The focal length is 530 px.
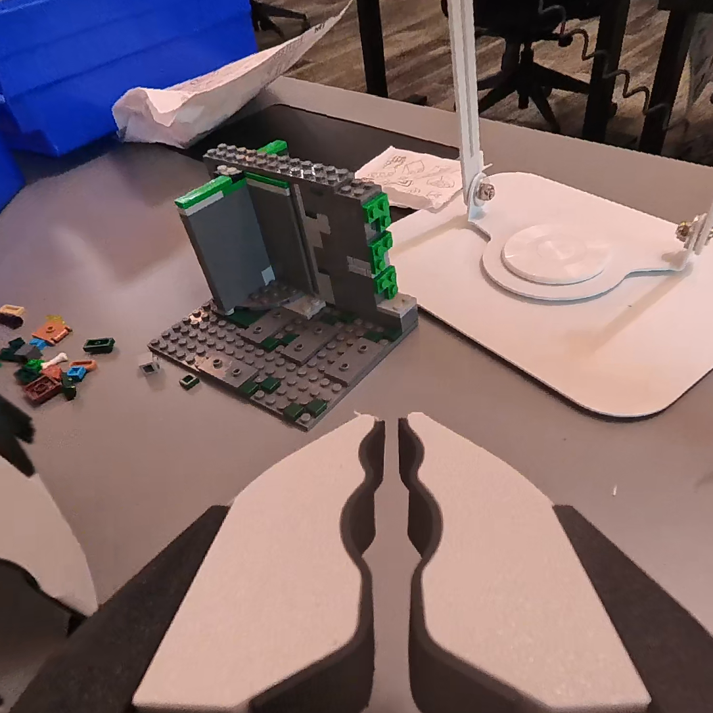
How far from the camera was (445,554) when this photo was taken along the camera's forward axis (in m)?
0.08

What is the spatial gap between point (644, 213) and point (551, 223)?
6.6 centimetres

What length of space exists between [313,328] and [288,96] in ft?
1.44

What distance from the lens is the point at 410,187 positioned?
1.390 feet

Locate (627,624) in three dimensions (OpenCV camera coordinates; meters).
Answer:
(0.038, 0.037, 0.065)

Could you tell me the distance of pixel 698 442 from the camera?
8.59 inches

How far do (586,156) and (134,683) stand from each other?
47.7 cm

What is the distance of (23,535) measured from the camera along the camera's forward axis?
0.17 meters

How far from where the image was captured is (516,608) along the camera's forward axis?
6.9cm

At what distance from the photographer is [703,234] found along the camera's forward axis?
0.944 feet

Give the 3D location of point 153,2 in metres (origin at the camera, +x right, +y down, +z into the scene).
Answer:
(-0.184, -0.317, 0.576)

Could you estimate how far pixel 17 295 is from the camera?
0.40 metres

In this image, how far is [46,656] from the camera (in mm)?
190

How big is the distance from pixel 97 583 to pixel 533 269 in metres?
0.27

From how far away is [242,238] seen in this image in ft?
1.06

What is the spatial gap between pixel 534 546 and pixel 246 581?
46mm

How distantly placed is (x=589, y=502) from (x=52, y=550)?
198mm

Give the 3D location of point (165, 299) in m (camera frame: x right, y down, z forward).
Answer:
(-0.123, -0.033, 0.368)
